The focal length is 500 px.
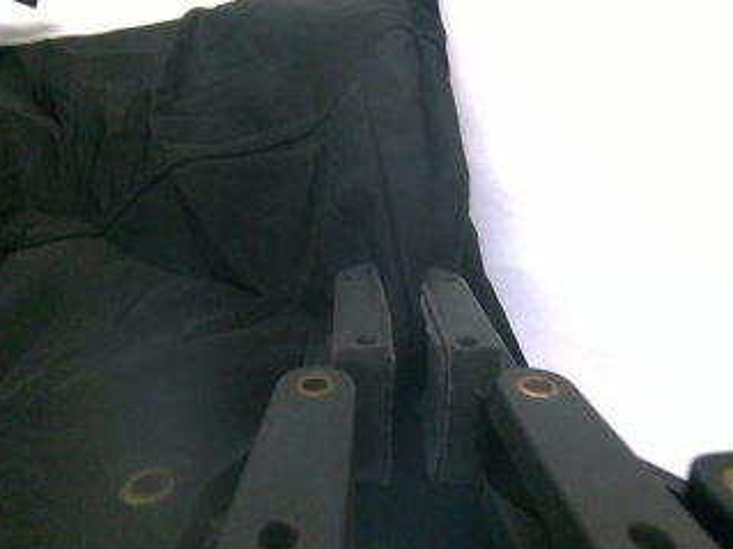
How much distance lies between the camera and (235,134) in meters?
0.172

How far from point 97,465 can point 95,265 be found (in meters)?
0.073

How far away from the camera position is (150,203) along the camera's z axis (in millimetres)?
167

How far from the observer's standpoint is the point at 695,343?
0.437ft

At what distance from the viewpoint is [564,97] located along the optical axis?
17.5cm

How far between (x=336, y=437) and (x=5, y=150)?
0.201m

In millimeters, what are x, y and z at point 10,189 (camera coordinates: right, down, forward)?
(-137, -33, 186)

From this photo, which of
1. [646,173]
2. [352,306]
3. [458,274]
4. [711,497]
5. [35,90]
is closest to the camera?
[711,497]

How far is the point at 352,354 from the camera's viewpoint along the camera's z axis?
7.8 centimetres

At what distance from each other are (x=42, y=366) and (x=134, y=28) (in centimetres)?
14.6

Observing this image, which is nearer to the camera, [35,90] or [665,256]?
[665,256]

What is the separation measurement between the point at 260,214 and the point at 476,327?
95mm

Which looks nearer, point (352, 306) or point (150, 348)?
point (352, 306)

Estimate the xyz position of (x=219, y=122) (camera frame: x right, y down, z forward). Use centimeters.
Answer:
(-5.2, -5.4, 17.6)

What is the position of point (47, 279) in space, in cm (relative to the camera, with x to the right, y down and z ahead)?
(-11.0, 0.2, 16.7)

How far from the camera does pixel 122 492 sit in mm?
53

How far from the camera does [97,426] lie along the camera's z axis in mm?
130

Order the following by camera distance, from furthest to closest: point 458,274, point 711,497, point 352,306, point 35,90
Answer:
point 35,90, point 458,274, point 352,306, point 711,497

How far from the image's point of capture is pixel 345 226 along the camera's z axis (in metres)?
0.139

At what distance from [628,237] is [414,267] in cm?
7.3

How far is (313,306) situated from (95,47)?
16.0cm

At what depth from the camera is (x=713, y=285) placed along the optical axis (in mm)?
137

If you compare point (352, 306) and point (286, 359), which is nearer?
point (352, 306)
